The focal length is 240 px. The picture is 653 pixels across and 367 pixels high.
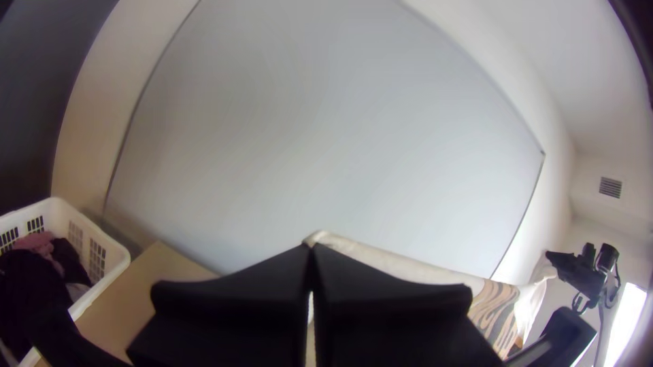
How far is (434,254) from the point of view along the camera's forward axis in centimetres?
87.5

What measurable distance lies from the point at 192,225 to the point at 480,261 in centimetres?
132.1

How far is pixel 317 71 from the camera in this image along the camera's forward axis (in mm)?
733

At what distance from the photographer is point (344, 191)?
2.643ft

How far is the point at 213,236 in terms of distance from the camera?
0.800 metres

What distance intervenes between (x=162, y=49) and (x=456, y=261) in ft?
5.124

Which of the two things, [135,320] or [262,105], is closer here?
[135,320]

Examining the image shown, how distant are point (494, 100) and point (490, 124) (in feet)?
0.417

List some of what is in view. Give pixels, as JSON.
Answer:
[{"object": "shirt", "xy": [394, 261]}]

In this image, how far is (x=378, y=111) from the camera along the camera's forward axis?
0.767 metres

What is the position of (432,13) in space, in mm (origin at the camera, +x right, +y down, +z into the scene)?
(533, -757, 703)

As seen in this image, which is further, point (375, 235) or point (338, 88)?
point (375, 235)

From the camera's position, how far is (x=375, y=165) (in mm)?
797

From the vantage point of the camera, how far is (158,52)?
67.9 centimetres

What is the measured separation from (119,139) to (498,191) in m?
1.715

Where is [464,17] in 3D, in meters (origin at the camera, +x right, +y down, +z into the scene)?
(0.690, -0.762, 0.659)

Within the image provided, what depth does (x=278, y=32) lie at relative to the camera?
70.2cm
